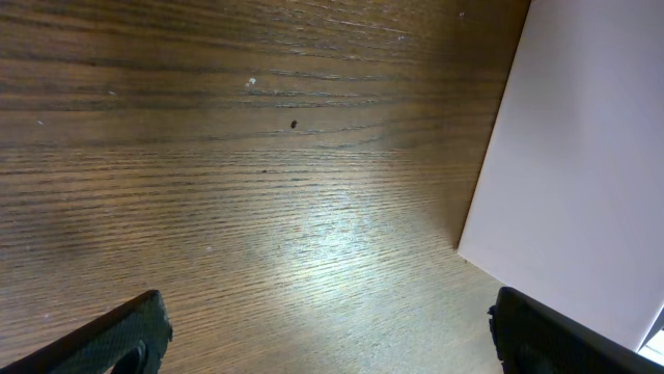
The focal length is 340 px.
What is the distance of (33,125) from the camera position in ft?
0.275

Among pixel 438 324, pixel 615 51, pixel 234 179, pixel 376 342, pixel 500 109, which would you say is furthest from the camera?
pixel 438 324

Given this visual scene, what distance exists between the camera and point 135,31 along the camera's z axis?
8.8 cm

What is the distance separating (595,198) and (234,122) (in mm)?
156

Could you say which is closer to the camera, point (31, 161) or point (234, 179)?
point (31, 161)

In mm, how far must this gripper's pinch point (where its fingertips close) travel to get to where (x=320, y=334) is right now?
89

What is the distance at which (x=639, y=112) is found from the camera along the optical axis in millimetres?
134

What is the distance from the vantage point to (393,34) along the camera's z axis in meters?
0.131

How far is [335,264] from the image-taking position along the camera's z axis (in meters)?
0.161

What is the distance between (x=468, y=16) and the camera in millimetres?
148

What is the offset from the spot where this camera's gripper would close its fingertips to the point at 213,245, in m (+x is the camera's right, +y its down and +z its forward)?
(-0.043, -0.013, 0.028)

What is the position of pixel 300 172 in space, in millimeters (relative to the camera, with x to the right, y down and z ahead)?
(-13, -6, 131)

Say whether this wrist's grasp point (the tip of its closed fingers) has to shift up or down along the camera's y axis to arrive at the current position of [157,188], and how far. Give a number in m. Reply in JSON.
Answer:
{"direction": "up", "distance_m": 0.033}

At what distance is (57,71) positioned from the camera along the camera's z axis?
82mm

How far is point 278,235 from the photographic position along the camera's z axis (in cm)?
13.7

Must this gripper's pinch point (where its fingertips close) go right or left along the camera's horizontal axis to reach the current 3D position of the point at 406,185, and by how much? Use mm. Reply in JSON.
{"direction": "right", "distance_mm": 37}

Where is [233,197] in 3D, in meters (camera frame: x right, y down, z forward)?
(-0.036, 0.004, 0.120)

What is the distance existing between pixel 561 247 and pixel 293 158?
0.136m

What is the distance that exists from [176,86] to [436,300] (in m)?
0.203

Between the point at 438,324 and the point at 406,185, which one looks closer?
the point at 406,185

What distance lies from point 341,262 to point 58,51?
0.420 ft

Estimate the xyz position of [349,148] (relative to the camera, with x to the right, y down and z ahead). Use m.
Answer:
(0.006, -0.016, 0.140)

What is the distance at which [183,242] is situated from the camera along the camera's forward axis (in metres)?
0.116

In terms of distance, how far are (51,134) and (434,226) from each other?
17.3cm

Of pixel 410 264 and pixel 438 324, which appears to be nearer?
pixel 410 264

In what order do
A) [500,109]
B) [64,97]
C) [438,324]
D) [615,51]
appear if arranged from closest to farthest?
[64,97], [615,51], [500,109], [438,324]

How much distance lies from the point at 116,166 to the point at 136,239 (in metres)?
0.025
